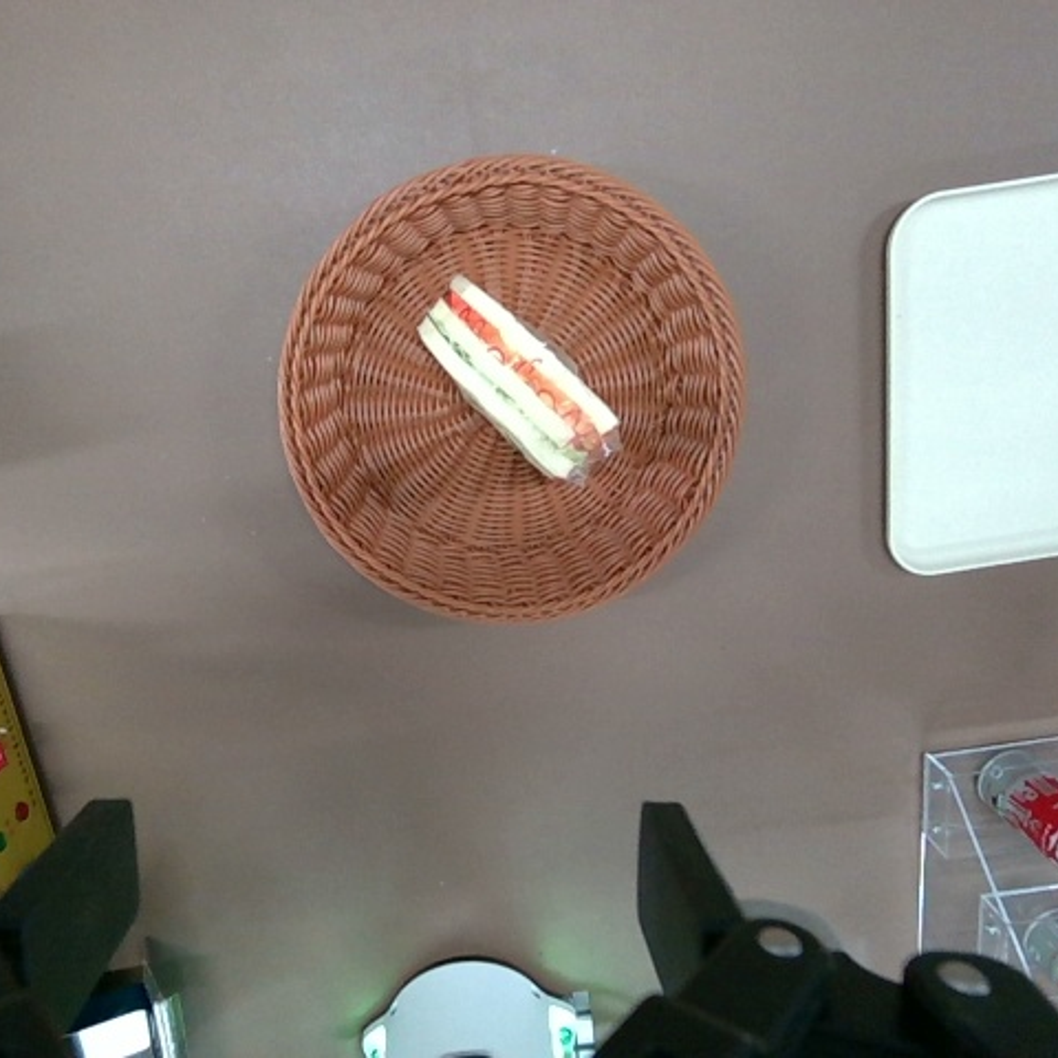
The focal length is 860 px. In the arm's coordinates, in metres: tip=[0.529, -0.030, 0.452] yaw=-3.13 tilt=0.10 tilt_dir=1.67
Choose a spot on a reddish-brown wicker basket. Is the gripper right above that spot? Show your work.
Reddish-brown wicker basket: pixel (419, 494)
Spot straight below the gripper: (430, 446)
Offset right in the picture ~ -0.008 m
Offset up in the picture ~ -0.034 m
Picture right, in the arm's axes = (cos(yaw), sin(yaw)) = (cos(-3.13), sin(-3.13)) = (-1.000, -0.012)
Picture up, in the arm's axes = (-sin(yaw), cos(yaw)) = (0.012, -1.000)
Move = offset right * picture right + offset up * picture up = -0.008 * (-1.000, -0.012) + (-0.034) * (0.012, -1.000) = (0.008, 0.034) m
Goal = tip + move = (0.529, -0.030) + (0.008, 0.034) = (0.537, 0.004) m
Length of the move = sqrt(0.008**2 + 0.034**2) = 0.035 m
Lined up (within 0.02 m)? 0.035 >= 0.02, so no
